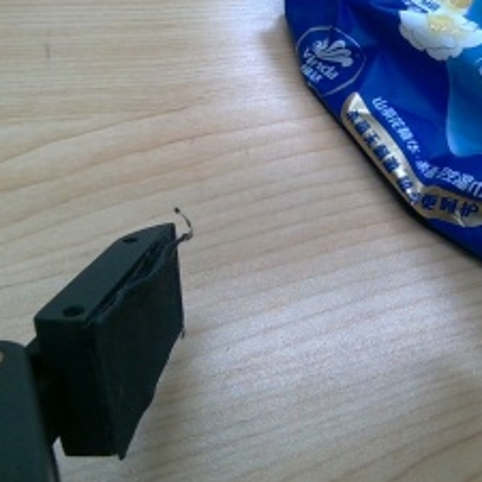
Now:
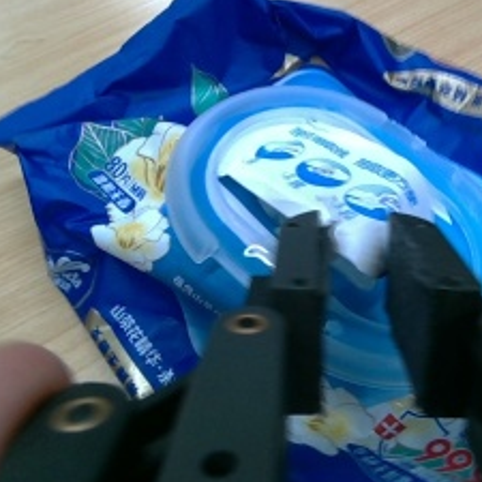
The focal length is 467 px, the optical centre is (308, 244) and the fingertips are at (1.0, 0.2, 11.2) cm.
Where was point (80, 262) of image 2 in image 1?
[348, 53]
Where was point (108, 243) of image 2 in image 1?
[417, 24]
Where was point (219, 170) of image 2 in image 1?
out of view
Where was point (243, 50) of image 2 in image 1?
out of view
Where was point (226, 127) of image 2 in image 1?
out of view
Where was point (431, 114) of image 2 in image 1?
out of view
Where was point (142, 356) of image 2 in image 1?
[404, 142]
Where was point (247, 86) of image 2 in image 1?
out of view
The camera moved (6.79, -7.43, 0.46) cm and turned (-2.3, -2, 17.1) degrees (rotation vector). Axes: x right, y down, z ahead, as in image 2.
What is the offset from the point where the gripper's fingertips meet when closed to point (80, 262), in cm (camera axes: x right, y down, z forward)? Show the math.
Same point in image 1: (348, 53)
Lens distortion: small
Without the rotation = (348, 53) rotated by (2.3, 2, -17.1) degrees = (303, 25)
Shift in y = 25 − 262 = -237 px
Pixels from centre = 25 − 244 = -219 px
Depth = (focal length × move down − pixels from centre × move ahead) ÷ shift = (467 × (-7.43) − (-219) × 0.46) ÷ (-237) = (-3469.81 − (-100.74)) ÷ (-237) = -3369.07 ÷ (-237) = 14.2 cm
Right of the camera = (x − centre x) × depth ÷ focal length = (80 − 308) × 14.2 ÷ 467 = -6.9 cm
Down from the camera = (y − centre y) × depth ÷ focal length = (262 − 244) × 14.2 ÷ 467 = 0.5 cm
Offset = (right, down, depth) − fingertips = (-6.9, 0.5, 14.2) − (1.0, 0.2, 11.2) = (-7.9, 0.3, 3.0) cm
Between the fingers? no
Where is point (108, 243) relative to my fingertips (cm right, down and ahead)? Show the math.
Same point in image 1: (417, 24)
Lens distortion: small
Without the rotation = (417, 24) rotated by (2.3, 2, -17.1) degrees = (362, -26)
Shift in y = -26 − 243 = -269 px
Pixels from centre = -26 − 244 = -270 px
Depth = (focal length × move down − pixels from centre × move ahead) ÷ shift = (467 × (-7.43) − (-270) × 0.46) ÷ (-269) = (-3469.81 − (-124.2)) ÷ (-269) = -3345.61 ÷ (-269) = 12.4 cm
Right of the camera = (x − centre x) × depth ÷ focal length = (108 − 308) × 12.4 ÷ 467 = -5.3 cm
Down from the camera = (y − centre y) × depth ÷ focal length = (243 − 244) × 12.4 ÷ 467 = 0.0 cm
Offset = (right, down, depth) − fingertips = (-5.3, 0.0, 12.4) − (1.0, 0.2, 11.2) = (-6.3, -0.2, 1.2) cm
Between the fingers? no
